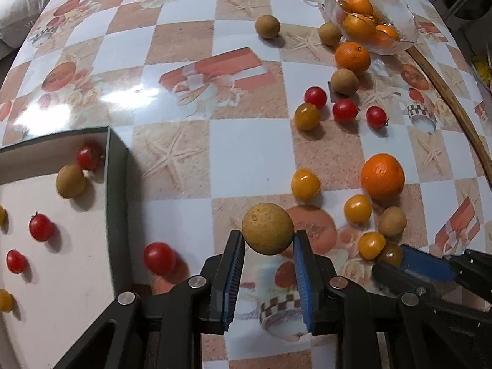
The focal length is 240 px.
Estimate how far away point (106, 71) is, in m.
0.178
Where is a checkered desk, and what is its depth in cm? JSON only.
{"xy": [189, 75], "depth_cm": 19.1}
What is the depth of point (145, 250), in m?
0.137
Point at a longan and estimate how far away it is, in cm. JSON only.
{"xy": [268, 229], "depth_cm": 10.8}
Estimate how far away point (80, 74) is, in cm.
17.3
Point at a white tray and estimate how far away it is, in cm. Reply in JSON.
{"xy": [74, 260], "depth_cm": 13.1}
